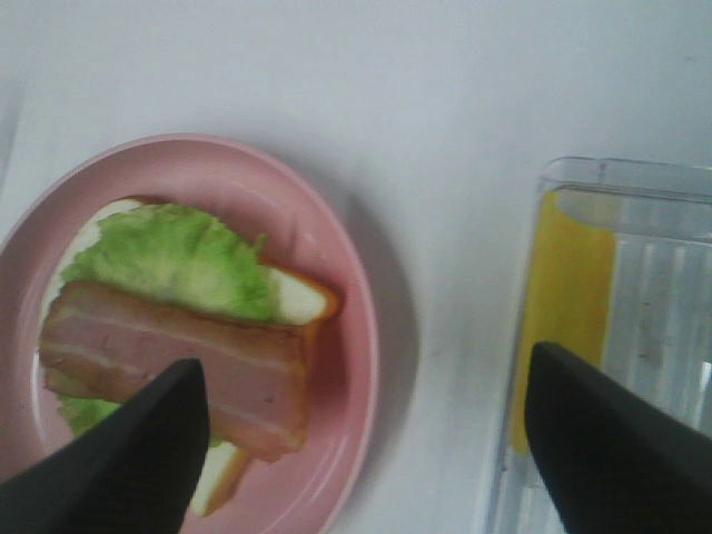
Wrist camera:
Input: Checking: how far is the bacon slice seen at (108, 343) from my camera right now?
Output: 249 mm
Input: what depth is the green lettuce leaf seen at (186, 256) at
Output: 249 mm
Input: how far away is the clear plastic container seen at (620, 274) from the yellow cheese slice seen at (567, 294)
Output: 35 mm
